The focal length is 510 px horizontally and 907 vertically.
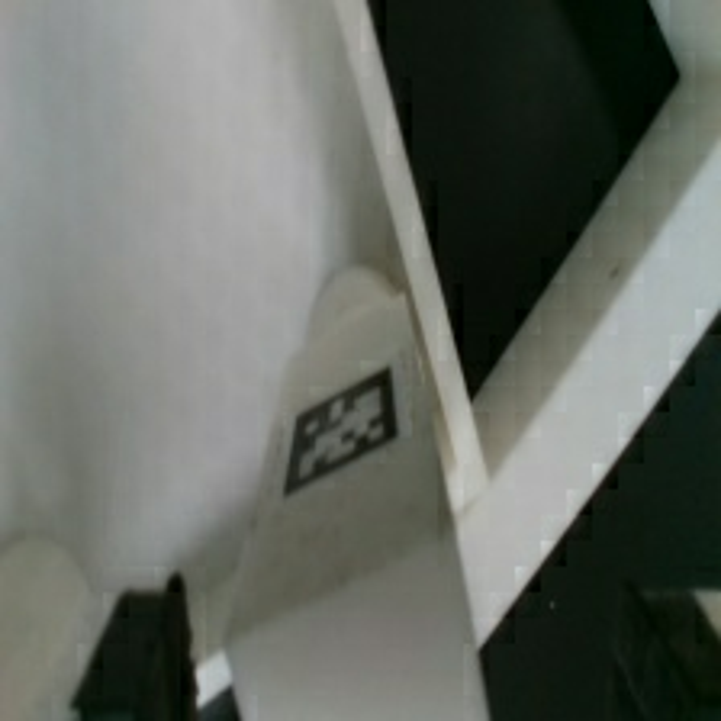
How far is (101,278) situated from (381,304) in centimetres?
8.4

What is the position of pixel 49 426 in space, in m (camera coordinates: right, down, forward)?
(-0.095, 0.012, 0.154)

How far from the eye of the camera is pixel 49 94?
0.456 feet

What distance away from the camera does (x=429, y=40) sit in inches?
5.56

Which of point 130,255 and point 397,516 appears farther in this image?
point 130,255

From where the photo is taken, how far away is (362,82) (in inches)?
4.53

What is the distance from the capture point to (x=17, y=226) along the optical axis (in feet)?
0.47

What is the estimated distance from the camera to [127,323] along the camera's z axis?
150mm

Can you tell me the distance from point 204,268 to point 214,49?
0.03 metres

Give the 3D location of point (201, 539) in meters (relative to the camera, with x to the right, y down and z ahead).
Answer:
(-0.052, 0.033, 0.161)

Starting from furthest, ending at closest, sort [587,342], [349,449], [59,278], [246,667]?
[59,278]
[587,342]
[349,449]
[246,667]

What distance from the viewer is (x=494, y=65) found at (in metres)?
0.14

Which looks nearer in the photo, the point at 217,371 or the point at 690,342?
the point at 690,342

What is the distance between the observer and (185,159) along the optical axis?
0.14 metres

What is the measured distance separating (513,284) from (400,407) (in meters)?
0.08

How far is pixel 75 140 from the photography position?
141mm

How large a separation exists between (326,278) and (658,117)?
0.10 meters

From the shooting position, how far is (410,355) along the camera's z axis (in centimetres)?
9.5

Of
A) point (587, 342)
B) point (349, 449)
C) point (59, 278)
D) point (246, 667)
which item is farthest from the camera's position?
point (59, 278)

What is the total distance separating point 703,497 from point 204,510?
0.16 metres

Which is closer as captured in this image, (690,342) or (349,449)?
(349,449)

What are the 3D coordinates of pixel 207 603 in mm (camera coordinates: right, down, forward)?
(-49, 44, 159)

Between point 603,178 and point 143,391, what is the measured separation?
0.462 ft
